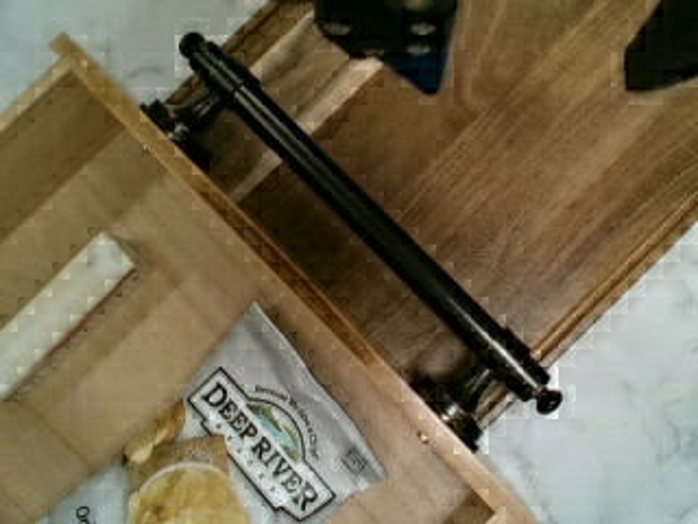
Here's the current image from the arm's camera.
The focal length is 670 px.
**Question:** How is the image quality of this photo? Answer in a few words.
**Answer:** Low, with blocky compression artifacts

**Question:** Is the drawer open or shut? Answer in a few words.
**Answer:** It is open

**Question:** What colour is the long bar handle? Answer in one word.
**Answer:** Black

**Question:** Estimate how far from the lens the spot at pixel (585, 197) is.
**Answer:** 43.1 centimetres.

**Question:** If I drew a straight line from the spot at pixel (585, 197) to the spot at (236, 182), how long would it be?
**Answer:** 23.2 centimetres.

